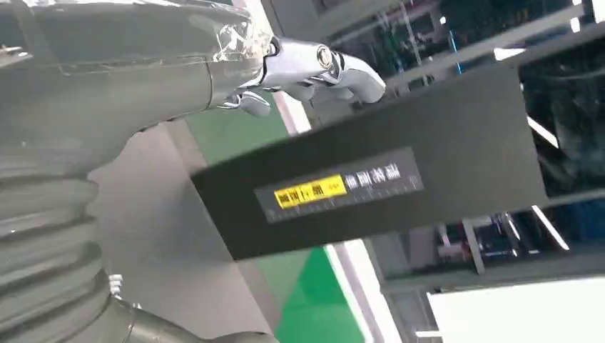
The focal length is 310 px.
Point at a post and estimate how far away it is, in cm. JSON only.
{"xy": [370, 186], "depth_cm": 35.1}
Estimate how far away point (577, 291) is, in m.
2.156
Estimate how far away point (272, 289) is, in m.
0.548
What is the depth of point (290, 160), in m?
0.373
